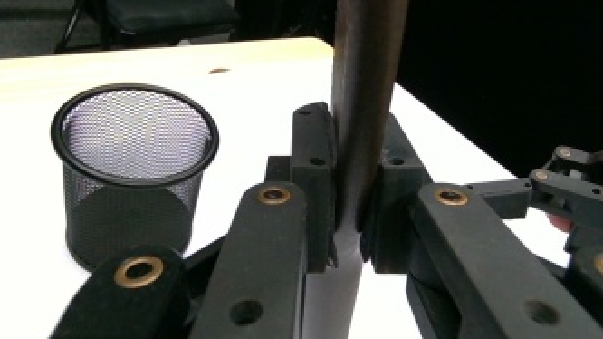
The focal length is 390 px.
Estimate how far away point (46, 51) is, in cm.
136.3
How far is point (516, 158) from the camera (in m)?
1.044
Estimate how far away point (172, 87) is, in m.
0.429
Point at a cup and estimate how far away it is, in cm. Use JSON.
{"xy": [134, 135], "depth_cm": 26.0}
